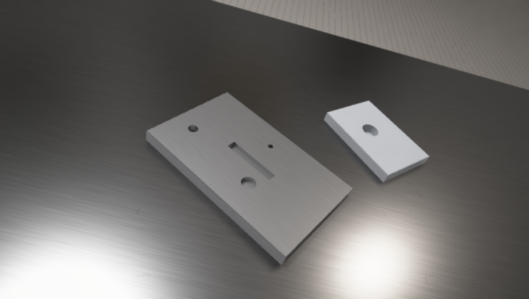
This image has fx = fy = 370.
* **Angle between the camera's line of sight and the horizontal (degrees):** 44
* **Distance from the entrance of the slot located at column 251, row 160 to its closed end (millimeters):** 5
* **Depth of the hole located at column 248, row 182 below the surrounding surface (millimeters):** 5
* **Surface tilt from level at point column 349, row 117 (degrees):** 0
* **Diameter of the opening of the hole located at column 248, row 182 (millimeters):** 12
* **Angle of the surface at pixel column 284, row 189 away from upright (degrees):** 90
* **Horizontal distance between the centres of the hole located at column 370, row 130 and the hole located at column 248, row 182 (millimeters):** 145
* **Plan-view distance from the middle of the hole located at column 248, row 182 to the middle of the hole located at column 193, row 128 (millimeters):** 68
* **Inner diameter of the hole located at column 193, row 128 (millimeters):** 8
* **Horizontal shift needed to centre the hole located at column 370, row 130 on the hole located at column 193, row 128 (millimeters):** 168
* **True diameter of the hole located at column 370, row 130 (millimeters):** 16
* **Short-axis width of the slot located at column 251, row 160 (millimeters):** 8
